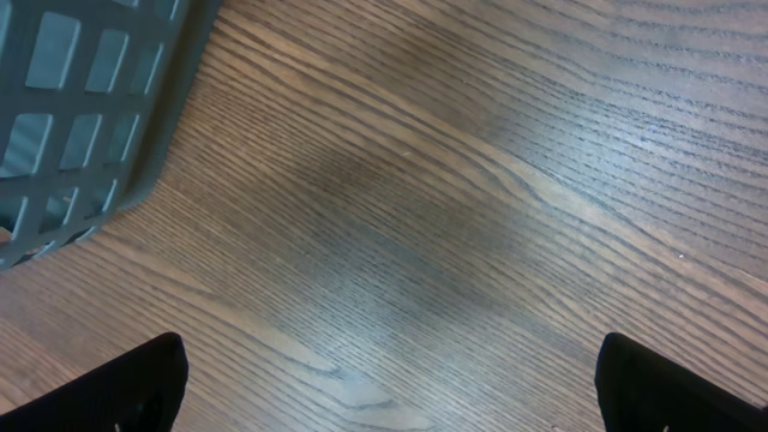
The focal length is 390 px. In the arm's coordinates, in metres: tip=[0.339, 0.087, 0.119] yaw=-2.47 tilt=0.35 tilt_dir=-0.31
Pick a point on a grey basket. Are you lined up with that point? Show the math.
Grey basket: at (105, 149)
Going straight down, the gripper lands at: (429, 241)
Gap right in the picture ≈ -0.142 m
Gap up in the picture ≈ 0.049 m
Picture right, in the arm's axes = (cos(yaw), sin(yaw)) = (cos(-2.47), sin(-2.47)) = (-0.783, -0.622)
Picture up, in the arm's axes = (-sin(yaw), cos(yaw)) = (0.622, -0.783)
Move = gap right × picture right + gap up × picture up = -0.142 × (-0.783, -0.622) + 0.049 × (0.622, -0.783) = (0.142, 0.050) m
Goal = tip + move = (0.339, 0.087) + (0.142, 0.050) = (0.481, 0.137) m
Distance to move = √(0.142² + 0.050²) = 0.151 m
Lined up (within 0.02 m)? 0.151 ≥ 0.02, so no
